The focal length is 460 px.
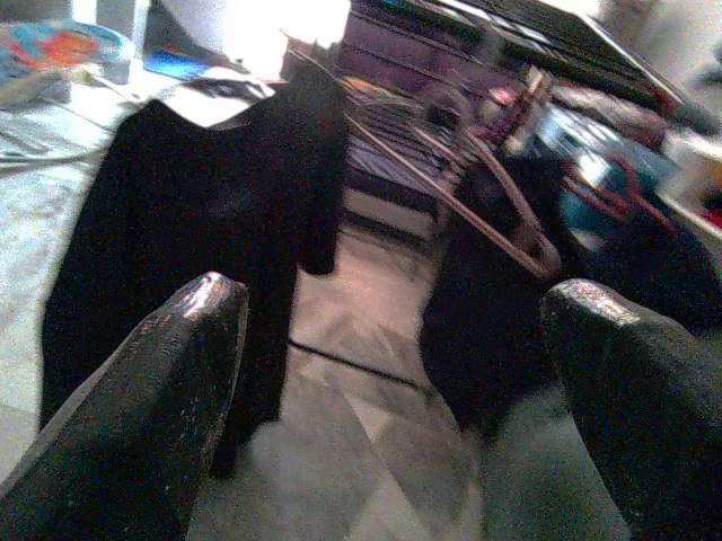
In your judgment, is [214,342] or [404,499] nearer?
[214,342]

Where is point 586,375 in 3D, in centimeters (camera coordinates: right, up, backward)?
(4.1, -2.0, -8.4)

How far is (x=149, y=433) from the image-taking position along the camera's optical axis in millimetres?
59

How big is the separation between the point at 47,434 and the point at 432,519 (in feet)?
3.36

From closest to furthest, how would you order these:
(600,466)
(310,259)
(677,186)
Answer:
(600,466), (310,259), (677,186)

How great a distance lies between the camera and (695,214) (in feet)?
2.91

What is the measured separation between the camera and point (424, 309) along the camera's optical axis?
74.6cm

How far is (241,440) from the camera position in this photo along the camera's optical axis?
79.9 centimetres

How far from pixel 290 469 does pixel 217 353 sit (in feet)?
3.05

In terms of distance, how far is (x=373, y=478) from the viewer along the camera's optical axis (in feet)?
3.17

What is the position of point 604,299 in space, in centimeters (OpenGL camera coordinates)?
(4.5, -0.6, -8.5)

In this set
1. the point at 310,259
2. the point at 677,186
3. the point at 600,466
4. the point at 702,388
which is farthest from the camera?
the point at 677,186

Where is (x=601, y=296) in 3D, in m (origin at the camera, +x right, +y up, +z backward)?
(0.045, -0.006, -0.086)

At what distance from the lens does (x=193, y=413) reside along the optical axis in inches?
2.76

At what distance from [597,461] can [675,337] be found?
2.8 cm

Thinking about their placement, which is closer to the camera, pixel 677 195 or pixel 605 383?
pixel 605 383

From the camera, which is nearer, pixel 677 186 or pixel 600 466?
pixel 600 466

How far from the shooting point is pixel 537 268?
53.3cm

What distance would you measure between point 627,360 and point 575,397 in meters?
0.02

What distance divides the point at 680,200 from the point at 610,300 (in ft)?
3.37

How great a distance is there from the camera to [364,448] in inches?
40.10

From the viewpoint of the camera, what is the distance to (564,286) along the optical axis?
0.317 ft
